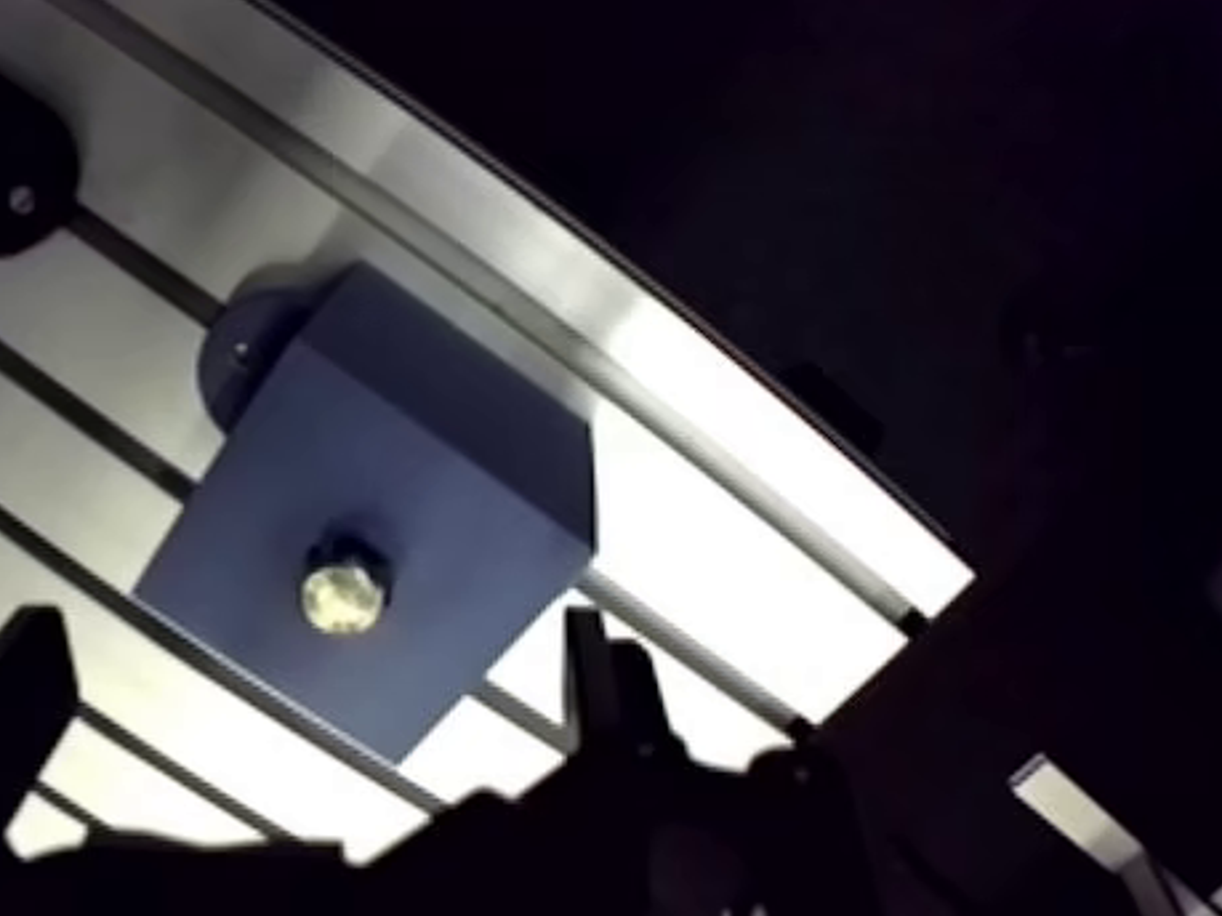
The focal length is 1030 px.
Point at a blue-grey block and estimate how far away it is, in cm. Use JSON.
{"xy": [400, 448], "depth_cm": 19.9}
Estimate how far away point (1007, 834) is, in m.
1.555
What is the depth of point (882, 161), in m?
1.061
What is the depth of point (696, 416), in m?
0.265
